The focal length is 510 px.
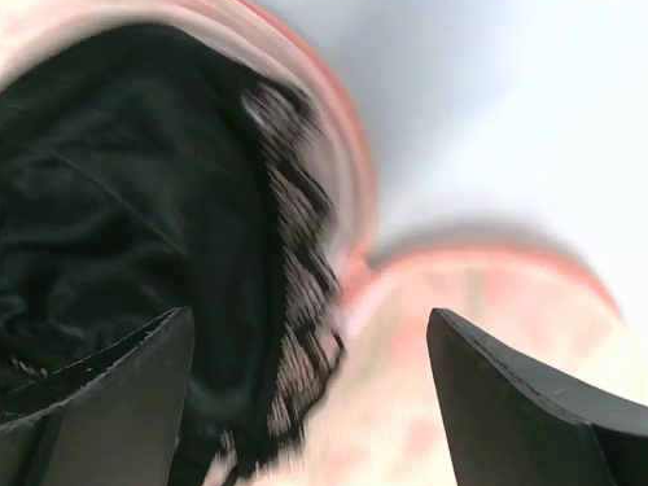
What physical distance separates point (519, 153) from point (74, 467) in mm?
212

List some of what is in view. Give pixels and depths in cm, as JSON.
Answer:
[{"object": "bra", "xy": [87, 215], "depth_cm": 18.3}]

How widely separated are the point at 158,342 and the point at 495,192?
172mm

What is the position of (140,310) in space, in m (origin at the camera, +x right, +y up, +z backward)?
(-0.072, -0.026, -0.195)

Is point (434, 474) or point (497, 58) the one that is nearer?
point (497, 58)

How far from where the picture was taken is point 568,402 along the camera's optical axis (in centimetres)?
7.8

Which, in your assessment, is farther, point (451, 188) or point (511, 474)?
point (451, 188)

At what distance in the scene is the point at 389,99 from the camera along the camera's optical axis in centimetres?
21.4

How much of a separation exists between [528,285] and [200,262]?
152 mm

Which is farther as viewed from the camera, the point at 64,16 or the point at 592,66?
the point at 592,66

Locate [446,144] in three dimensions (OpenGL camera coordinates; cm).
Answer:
(5.3, 4.3, -22.3)

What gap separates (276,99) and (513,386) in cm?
13.6

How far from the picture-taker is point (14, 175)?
17.5 cm

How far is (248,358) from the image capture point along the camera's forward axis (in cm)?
18.6

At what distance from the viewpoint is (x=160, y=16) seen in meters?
0.177

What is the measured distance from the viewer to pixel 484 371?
10.1cm

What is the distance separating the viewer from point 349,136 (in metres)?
0.206

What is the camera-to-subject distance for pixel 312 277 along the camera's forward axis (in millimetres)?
214
